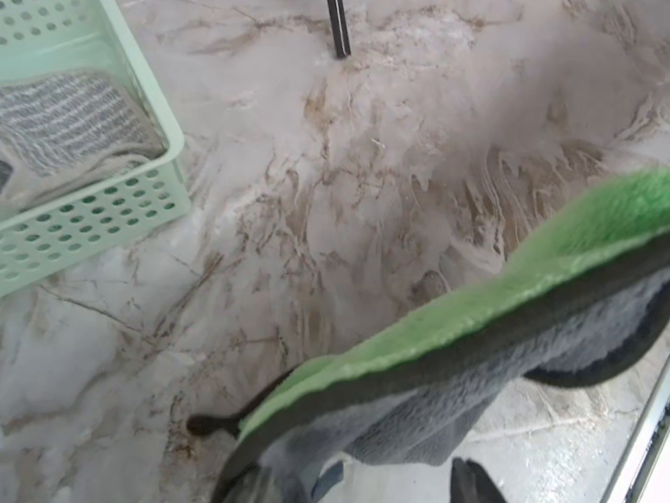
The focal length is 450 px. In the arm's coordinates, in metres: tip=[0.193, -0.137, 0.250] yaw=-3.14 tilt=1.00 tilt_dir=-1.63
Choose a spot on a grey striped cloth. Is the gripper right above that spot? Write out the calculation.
Grey striped cloth: at (58, 131)
Going straight down, the gripper lands at: (333, 501)
Error right in the image ~ -0.247 m
Error up in the image ~ 0.258 m
Image right, in the arm's axes = (cos(yaw), sin(yaw)) = (cos(-3.14), sin(-3.14)) = (-1.000, -0.002)
Image up, in the arm's axes = (-sin(yaw), cos(yaw)) = (0.002, -1.000)
Move = error right * image right + error up * image up = -0.247 * (-1.000, -0.002) + 0.258 * (0.002, -1.000) = (0.248, -0.258) m
Goal = tip + move = (0.193, -0.137) + (0.248, -0.258) = (0.441, -0.395) m
Length of the move = sqrt(0.248**2 + (-0.258)**2) = 0.358 m
Lined up (within 0.02 m)? 0.358 >= 0.02, so no
